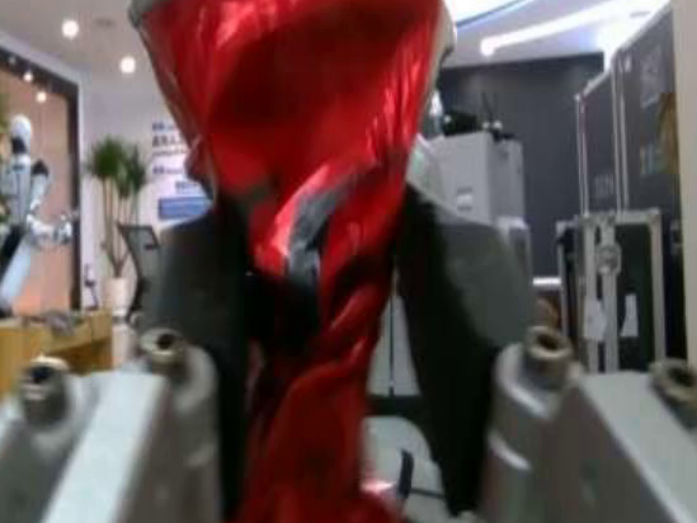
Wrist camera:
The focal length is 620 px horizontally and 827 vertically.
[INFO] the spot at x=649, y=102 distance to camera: 246cm
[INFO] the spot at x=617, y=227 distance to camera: 206cm
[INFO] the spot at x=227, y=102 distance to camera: 10cm
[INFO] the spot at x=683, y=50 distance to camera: 160cm
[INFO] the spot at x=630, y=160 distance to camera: 268cm
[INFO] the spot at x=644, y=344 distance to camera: 201cm
